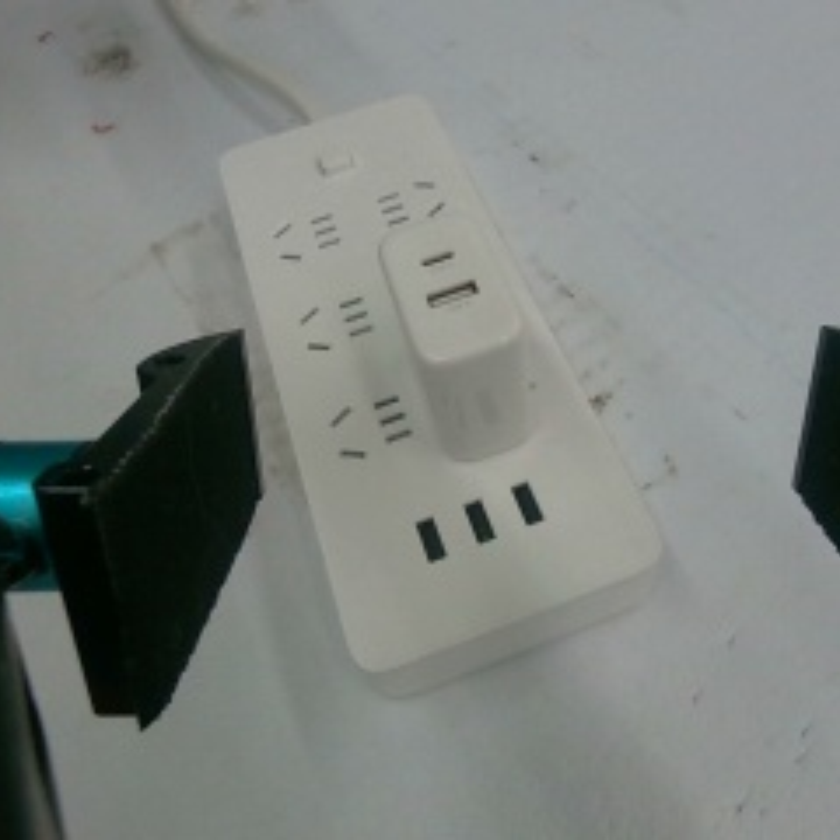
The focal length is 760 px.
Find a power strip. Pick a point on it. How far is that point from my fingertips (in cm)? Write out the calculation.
Where the fingertips would meet: pixel (528, 463), depth: about 11.2 cm
Power strip: pixel (488, 530), depth: about 20.4 cm
Forward = object depth - fingertip depth = 20.4 - 11.2 = 9.2 cm
Right of the fingertips: about -0.3 cm
Down from the fingertips: about 2.3 cm
Straight-line distance = sqrt(forward^2 + right^2 + down^2) = sqrt(9.2^2 + (-0.3)^2 + 2.3^2) = 9.5 cm
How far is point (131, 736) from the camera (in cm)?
21.3
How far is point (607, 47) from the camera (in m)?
0.360
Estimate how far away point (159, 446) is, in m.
0.083
